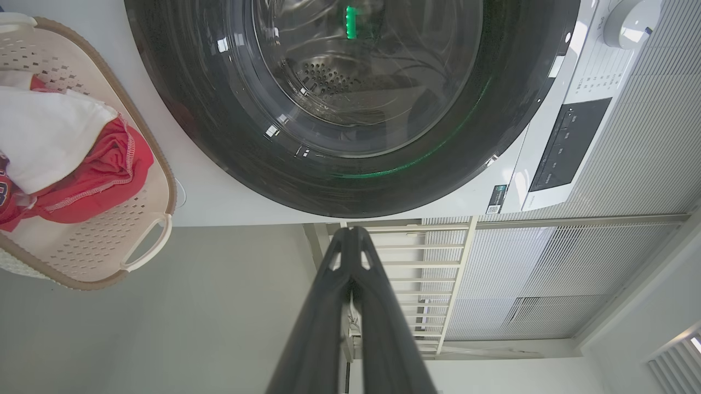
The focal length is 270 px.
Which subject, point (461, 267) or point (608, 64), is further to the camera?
point (461, 267)

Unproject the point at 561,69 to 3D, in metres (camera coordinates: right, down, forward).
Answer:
(0.263, -0.178, 0.323)

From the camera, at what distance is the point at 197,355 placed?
29.93 inches

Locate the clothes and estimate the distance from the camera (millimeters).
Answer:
[92,174], 322 millimeters

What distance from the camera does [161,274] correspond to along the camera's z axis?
619 mm

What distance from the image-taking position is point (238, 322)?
3.266 ft

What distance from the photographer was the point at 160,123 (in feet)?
1.362

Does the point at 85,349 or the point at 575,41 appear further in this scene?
the point at 85,349

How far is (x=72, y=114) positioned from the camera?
0.972 feet

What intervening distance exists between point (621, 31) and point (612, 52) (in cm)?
2.5

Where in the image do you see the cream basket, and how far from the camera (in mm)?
(137, 219), 459 mm

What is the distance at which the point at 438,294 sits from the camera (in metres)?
1.832

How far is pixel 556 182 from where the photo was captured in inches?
16.19

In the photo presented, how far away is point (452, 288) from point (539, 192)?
1521mm

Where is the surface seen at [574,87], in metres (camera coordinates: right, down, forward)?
(0.292, -0.161, 0.336)

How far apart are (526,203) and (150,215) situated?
0.645 m

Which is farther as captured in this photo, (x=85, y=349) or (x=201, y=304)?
(x=201, y=304)

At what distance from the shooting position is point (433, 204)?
46.8cm

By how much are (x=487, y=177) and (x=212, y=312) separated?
34.14 inches
